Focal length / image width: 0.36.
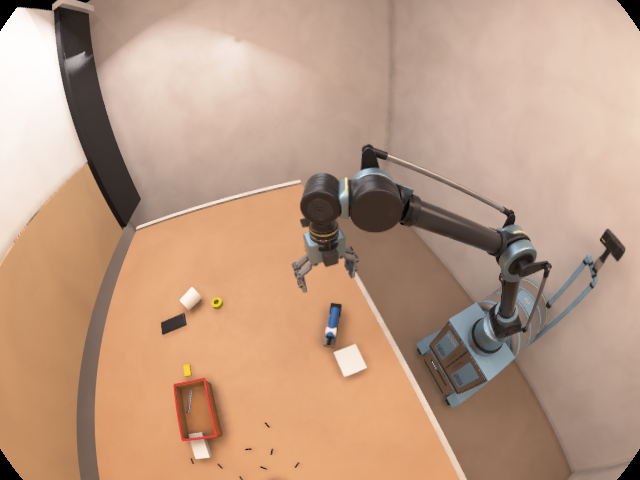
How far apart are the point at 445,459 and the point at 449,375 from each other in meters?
0.765

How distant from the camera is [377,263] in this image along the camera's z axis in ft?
6.873

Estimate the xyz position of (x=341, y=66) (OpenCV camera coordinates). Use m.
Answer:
(0.198, -1.595, 1.694)

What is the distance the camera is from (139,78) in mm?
1158

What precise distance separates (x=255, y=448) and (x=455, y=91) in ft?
7.378

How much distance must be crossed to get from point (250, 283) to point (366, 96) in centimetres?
205.5

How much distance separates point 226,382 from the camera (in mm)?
632

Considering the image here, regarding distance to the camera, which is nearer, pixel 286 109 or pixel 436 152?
pixel 436 152

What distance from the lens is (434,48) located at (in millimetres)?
1216

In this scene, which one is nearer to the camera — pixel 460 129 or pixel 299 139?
pixel 460 129

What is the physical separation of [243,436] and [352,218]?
709 millimetres

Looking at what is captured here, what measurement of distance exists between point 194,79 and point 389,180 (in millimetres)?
1959

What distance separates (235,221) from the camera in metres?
1.280

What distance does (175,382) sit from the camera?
0.609m

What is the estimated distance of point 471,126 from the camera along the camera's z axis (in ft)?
4.138

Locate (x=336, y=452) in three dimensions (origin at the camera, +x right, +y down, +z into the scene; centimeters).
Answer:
(4.8, 61.2, 46.3)

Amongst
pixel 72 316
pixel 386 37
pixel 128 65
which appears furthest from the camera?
pixel 386 37

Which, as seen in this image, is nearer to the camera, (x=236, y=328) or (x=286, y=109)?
(x=236, y=328)

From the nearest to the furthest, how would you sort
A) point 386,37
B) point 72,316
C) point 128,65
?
1. point 72,316
2. point 128,65
3. point 386,37

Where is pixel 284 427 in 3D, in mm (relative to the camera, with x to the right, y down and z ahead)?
(-107, 564, 527)

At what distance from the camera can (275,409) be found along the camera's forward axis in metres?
0.571

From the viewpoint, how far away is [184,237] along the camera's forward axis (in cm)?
120.5

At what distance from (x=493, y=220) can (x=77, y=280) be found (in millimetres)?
2640
